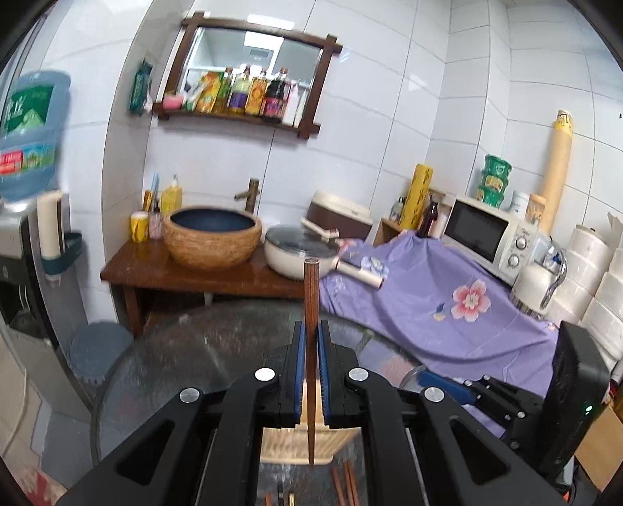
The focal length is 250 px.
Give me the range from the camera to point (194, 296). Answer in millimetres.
Around 1022 mm.

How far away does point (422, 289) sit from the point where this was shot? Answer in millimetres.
929 mm or so.

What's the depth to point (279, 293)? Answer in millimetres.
815 mm.

